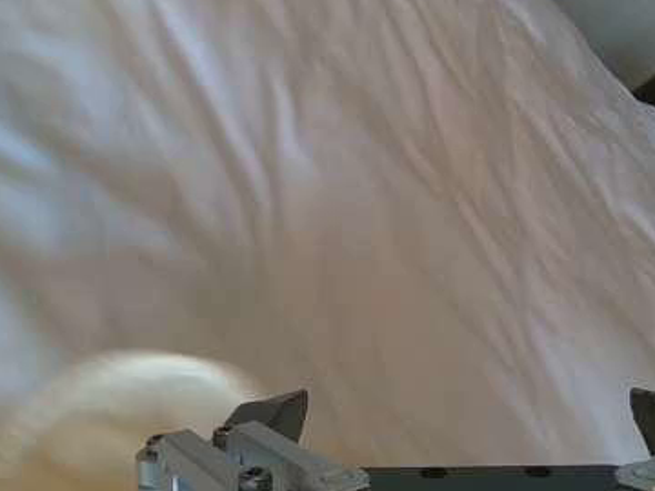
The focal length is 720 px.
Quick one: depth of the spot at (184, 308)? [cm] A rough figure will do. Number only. 44
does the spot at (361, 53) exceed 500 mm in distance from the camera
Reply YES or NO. YES
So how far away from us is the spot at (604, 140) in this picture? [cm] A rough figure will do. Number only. 120
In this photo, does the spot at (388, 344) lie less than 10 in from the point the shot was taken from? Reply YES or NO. NO
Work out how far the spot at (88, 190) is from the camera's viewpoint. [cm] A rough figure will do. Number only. 44
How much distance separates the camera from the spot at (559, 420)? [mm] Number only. 661
